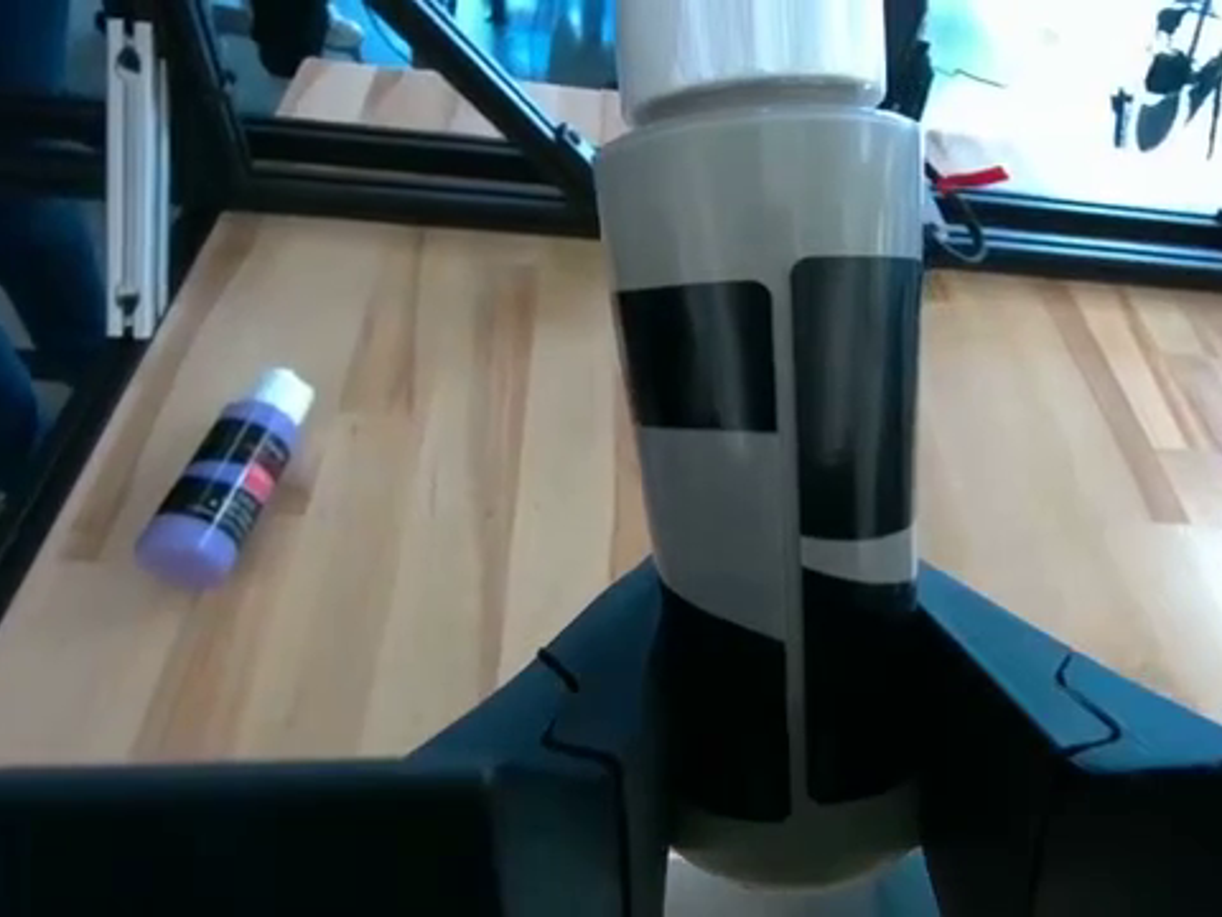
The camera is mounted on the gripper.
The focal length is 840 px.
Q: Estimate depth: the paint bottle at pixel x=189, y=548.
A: The camera is 31.3 centimeters from the paint bottle at pixel x=189, y=548.
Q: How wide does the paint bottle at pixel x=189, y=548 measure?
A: Around 3.3 centimeters across.
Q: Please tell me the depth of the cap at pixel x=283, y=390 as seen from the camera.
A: The camera is 36.9 centimeters from the cap at pixel x=283, y=390.
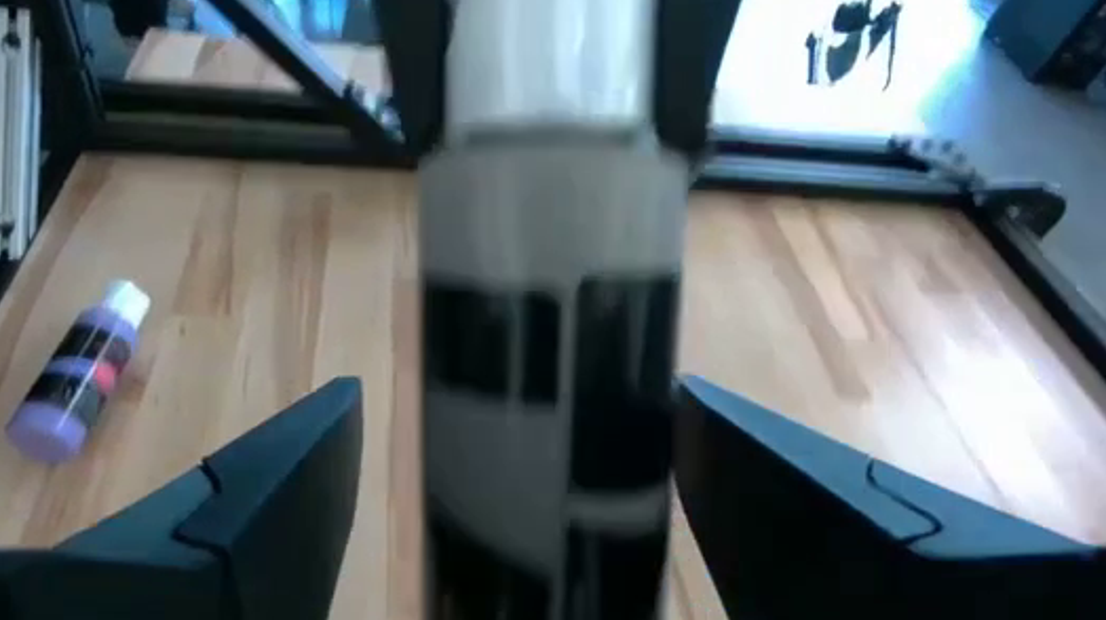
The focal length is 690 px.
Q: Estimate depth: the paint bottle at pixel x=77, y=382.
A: The camera is 33.8 centimeters from the paint bottle at pixel x=77, y=382.
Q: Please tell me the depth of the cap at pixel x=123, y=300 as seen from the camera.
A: The camera is 38.0 centimeters from the cap at pixel x=123, y=300.
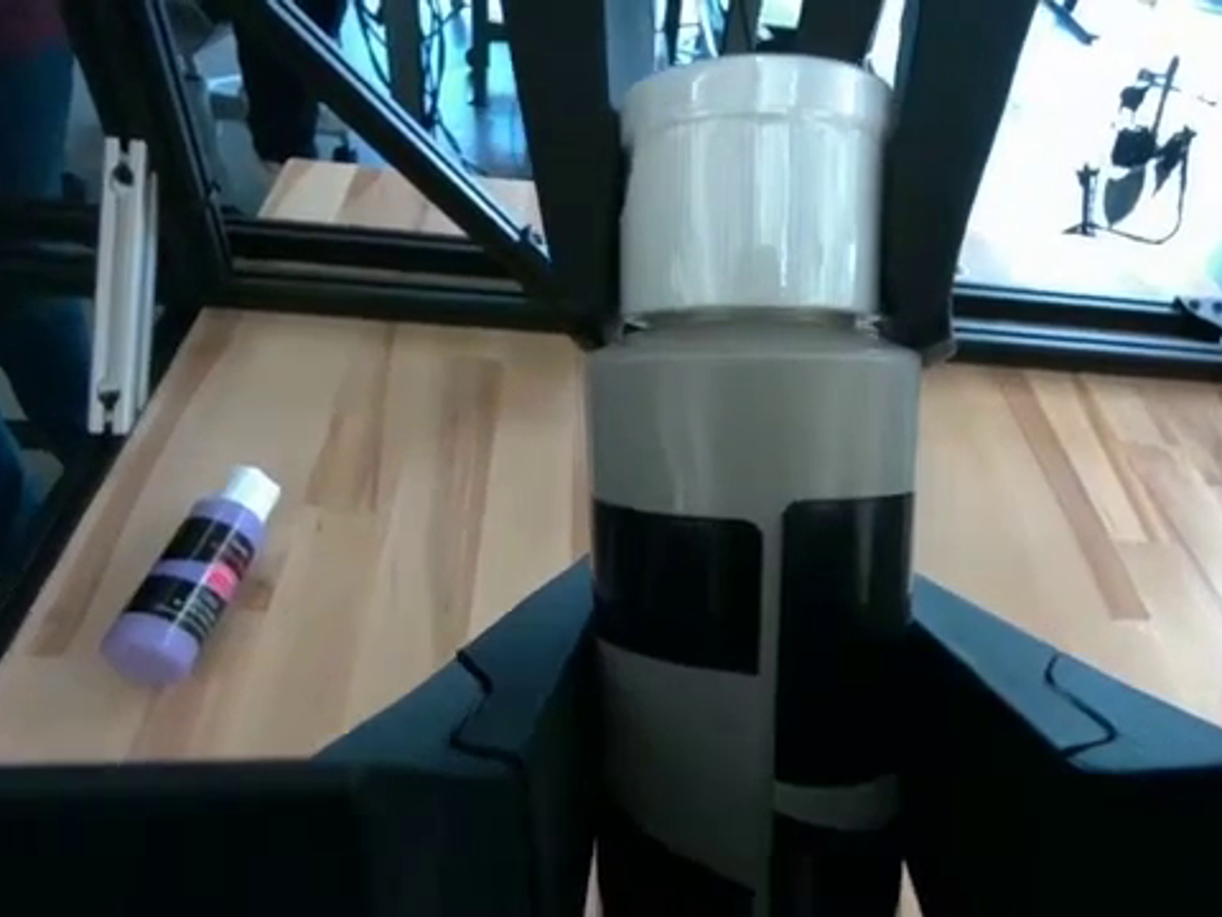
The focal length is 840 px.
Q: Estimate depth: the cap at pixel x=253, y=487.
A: The camera is 38.3 centimeters from the cap at pixel x=253, y=487.
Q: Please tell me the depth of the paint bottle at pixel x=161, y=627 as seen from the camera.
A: The camera is 32.5 centimeters from the paint bottle at pixel x=161, y=627.
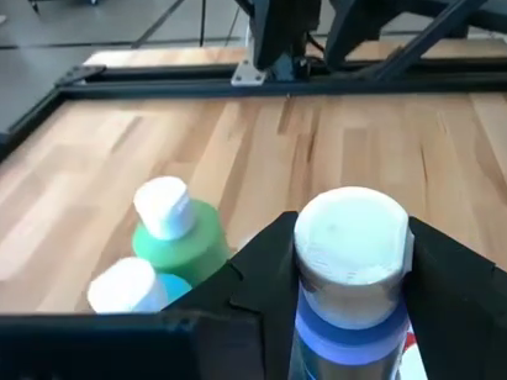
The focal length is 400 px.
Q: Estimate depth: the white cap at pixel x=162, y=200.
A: The camera is 20.3 centimeters from the white cap at pixel x=162, y=200.
